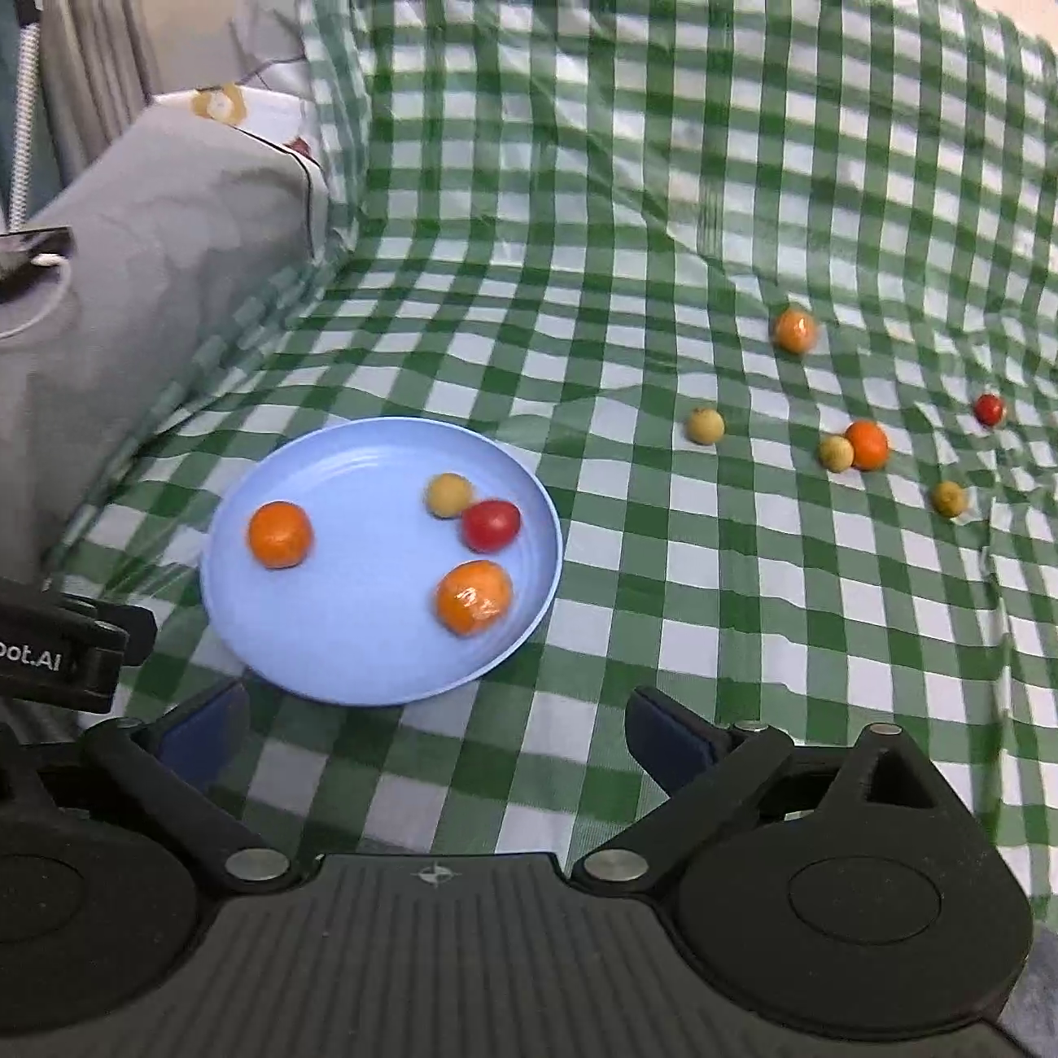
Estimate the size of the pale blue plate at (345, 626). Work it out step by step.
Real span: about 19.7 cm
Opposite edges: (206, 607), (556, 515)
Span in the image = sqrt((556 - 206)^2 + (607 - 515)^2) = 362 px
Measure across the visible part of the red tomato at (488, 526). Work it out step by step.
Real span: about 3.2 cm
Opposite edges: (461, 526), (519, 526)
Span in the image = 519 - 461 = 58 px
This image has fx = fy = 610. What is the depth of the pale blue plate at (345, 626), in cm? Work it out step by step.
Depth = focal length * real span / span in the image = 610 * 19.7 / 362 = 33.2 cm
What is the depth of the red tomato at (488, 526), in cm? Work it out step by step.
Depth = focal length * real span / span in the image = 610 * 3.2 / 58 = 33.7 cm
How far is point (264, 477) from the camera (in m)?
0.37
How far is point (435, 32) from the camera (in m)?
0.47
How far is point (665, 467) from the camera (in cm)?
39.0
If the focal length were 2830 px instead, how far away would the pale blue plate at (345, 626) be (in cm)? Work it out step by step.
Depth = focal length * real span / span in the image = 2830 * 19.7 / 362 = 154.0 cm
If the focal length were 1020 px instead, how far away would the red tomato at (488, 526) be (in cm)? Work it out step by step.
Depth = focal length * real span / span in the image = 1020 * 3.2 / 58 = 56.3 cm
